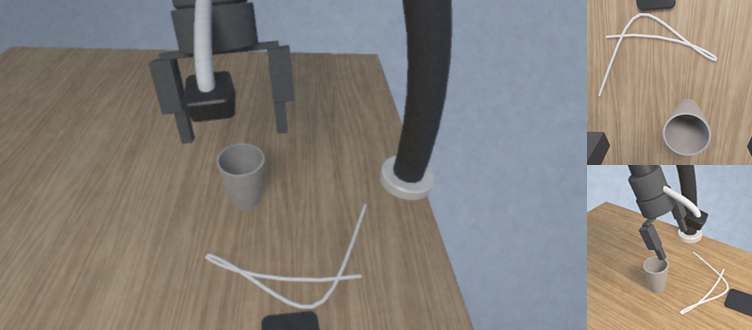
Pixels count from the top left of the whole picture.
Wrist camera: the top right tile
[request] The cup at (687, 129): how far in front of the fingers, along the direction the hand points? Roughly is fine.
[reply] 11 centimeters
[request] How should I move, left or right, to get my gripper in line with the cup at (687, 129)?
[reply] Right
